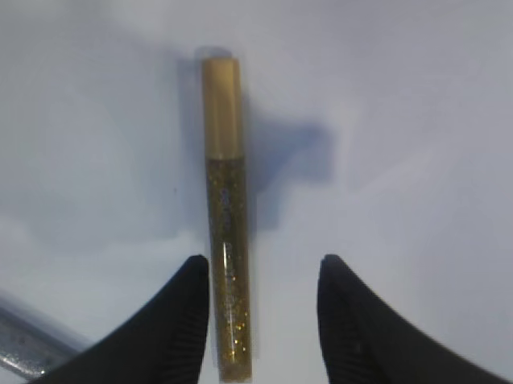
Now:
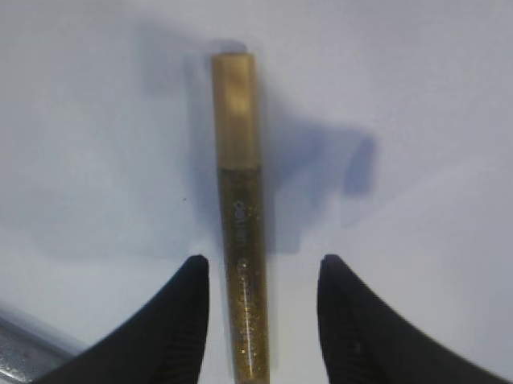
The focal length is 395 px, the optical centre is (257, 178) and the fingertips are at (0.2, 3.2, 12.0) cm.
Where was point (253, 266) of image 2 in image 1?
[236, 250]
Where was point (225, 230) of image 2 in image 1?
[211, 217]
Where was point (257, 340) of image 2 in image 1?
[239, 323]
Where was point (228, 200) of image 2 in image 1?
[214, 188]
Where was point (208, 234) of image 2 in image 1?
[195, 221]
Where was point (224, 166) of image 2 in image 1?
[211, 156]
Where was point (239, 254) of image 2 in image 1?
[224, 239]
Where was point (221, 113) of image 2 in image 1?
[209, 111]
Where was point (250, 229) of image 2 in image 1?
[234, 215]
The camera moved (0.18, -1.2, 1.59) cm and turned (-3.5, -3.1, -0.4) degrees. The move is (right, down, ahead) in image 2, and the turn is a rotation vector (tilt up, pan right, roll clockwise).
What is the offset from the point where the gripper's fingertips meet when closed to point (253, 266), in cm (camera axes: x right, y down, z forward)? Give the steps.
In image 1: (236, 250)
Lens distortion: small
Corrected for the turn = (236, 250) rotated by (3.5, 3.1, 0.4) degrees = (257, 225)
Disparity in y = 225 − 266 = -41 px
Pixels from centre = 225 − 178 = 47 px
Depth = (focal length × move down − pixels from centre × move ahead) / disparity = (395 × (-1.2) − 47 × 1.59) / (-41) = (-474 − 74.73) / (-41) = -548.73 / (-41) = 13.4 cm
Right of the camera = (x − centre x) × depth / focal length = (253 − 257) × 13.4 / 395 = -0.1 cm
Down from the camera = (y − centre y) × depth / focal length = (266 − 178) × 13.4 / 395 = 3.0 cm
Offset = (right, down, depth) − fingertips = (-0.1, 3.0, 13.4) − (0.2, 3.2, 12.0) = (-0.3, -0.2, 1.4) cm
Between the fingers? maybe
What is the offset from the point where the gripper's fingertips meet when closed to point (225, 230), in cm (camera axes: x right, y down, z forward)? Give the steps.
In image 1: (211, 217)
Lens distortion: small
Corrected for the turn = (211, 217) rotated by (3.5, 3.1, 0.4) degrees = (233, 192)
Disparity in y = 192 − 230 = -38 px
Pixels from centre = 192 − 178 = 14 px
Depth = (focal length × move down − pixels from centre × move ahead) / disparity = (395 × (-1.2) − 14 × 1.59) / (-38) = (-474 − 22.26) / (-38) = -496.26 / (-38) = 13.1 cm
Right of the camera = (x − centre x) × depth / focal length = (225 − 257) × 13.1 / 395 = -1.1 cm
Down from the camera = (y − centre y) × depth / focal length = (230 − 178) × 13.1 / 395 = 1.7 cm
Offset = (right, down, depth) − fingertips = (-1.1, 1.7, 13.1) − (0.2, 3.2, 12.0) = (-1.3, -1.5, 1.1) cm
Between the fingers? maybe
